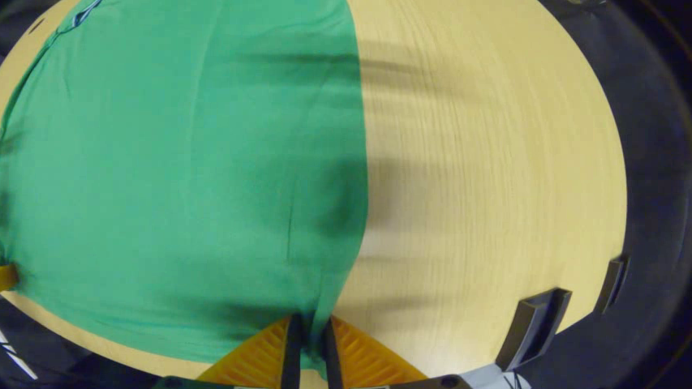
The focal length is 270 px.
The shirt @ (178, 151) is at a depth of 12 cm.
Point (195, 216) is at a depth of 12 cm.
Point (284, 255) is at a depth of 12 cm.
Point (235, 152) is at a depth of 12 cm.
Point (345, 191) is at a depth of 13 cm.
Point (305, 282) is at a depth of 13 cm.
